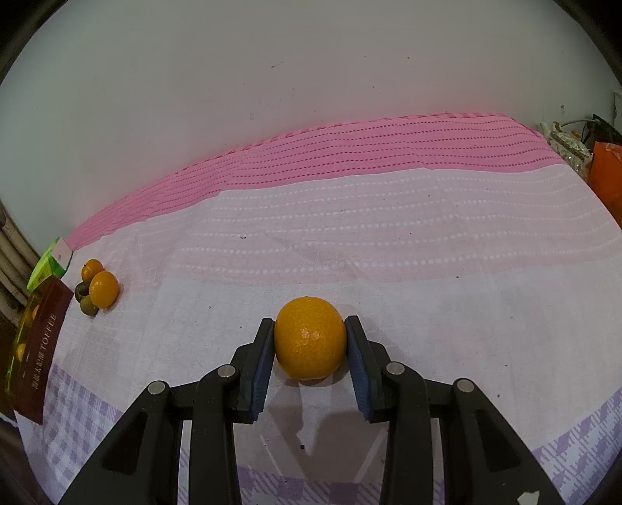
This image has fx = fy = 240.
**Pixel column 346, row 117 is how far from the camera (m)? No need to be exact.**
0.31 m, roughly.

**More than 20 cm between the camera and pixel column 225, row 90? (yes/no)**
yes

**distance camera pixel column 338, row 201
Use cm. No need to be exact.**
Close to 20 cm.

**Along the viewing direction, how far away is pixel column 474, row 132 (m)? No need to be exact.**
The camera is 0.23 m from pixel column 474, row 132.

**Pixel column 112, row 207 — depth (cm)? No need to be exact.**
About 42 cm.

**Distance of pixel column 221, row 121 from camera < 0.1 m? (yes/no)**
no

